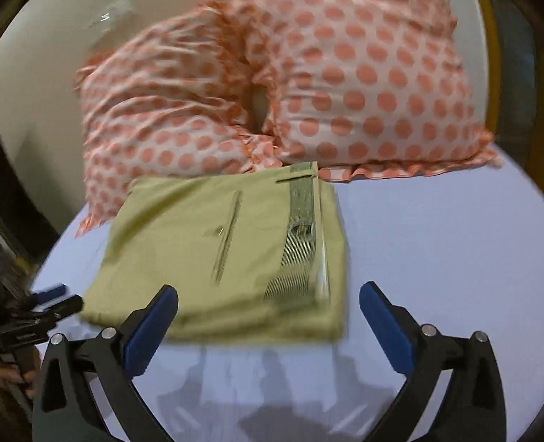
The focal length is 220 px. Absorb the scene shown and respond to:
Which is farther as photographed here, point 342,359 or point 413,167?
point 413,167

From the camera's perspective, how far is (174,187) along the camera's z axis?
30.2 cm

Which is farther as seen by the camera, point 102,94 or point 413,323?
point 102,94

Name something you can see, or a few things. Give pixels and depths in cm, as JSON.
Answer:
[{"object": "pants", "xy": [205, 261], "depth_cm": 20.9}, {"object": "sheet", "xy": [447, 240], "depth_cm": 18.0}]

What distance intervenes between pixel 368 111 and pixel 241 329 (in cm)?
28.1

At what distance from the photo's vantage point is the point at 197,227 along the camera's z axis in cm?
25.2

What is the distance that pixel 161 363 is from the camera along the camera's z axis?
155 mm

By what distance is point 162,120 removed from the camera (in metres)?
0.333

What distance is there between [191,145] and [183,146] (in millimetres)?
15

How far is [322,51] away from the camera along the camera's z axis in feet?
0.719

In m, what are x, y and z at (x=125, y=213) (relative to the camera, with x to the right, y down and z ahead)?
(-0.221, -0.011, 0.278)

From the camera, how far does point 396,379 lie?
0.358ft

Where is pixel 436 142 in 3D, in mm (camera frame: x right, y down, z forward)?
(239, -114, 237)

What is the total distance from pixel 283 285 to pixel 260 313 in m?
0.027

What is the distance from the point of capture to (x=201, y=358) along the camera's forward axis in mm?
156

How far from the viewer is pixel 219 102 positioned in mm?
367

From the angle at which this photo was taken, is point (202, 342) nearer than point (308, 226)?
Yes

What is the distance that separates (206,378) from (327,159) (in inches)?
11.60
